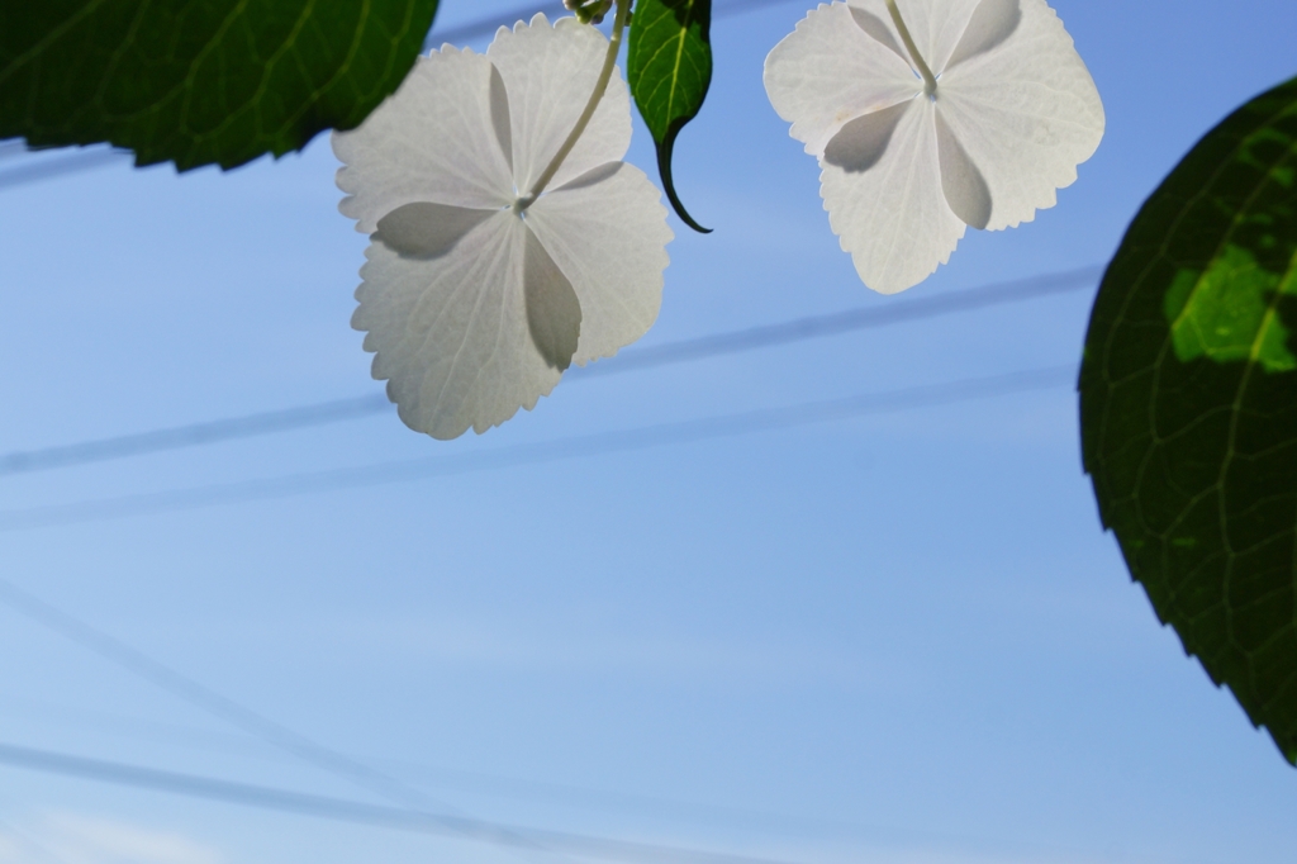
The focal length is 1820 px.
What's the range from the camera to the white flower petal at (x=466, y=319)? Tell me briefly. Roughly 20.9 cm.
how much behind pixel (x=1122, y=397) is the white hydrangea flower at (x=489, y=240)
Answer in a sentence. That's about 4.0 cm.
Estimate the distance from the camera to pixel (x=399, y=365). Answer in a sentence. The camera is 20.8 cm from pixel (x=399, y=365).
Which is farther out, pixel (x=115, y=58) or pixel (x=965, y=190)? Answer in a sentence. Pixel (x=965, y=190) lies farther out.
Q: distance between the white hydrangea flower at (x=489, y=240) and pixel (x=115, y=58)? Tell me briefly. Best guess: 6.2 cm.
What is the direct line distance between the white flower petal at (x=466, y=319) and pixel (x=965, y=190)? Tell me briefly. Close to 6.8 cm.
